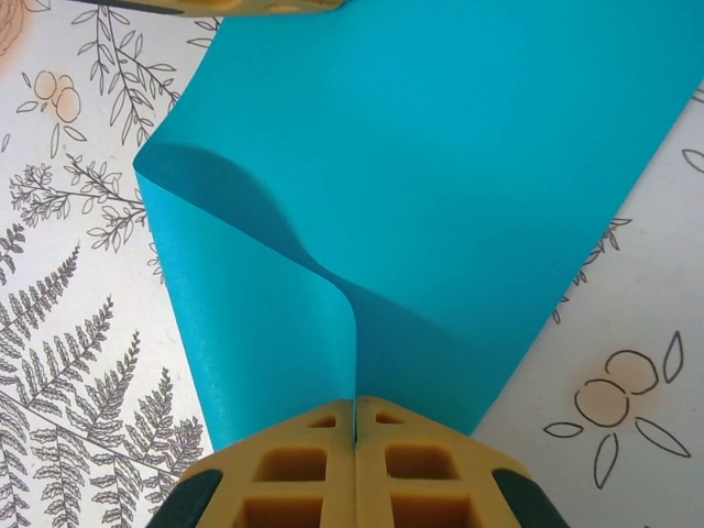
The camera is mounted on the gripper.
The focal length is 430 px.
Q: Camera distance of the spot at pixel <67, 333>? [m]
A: 0.122
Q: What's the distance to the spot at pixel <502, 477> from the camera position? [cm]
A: 6.2
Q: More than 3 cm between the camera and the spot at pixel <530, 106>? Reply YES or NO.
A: YES.
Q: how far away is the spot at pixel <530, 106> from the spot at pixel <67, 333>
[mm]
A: 132
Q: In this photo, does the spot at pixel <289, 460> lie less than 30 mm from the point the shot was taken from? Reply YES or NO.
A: NO.
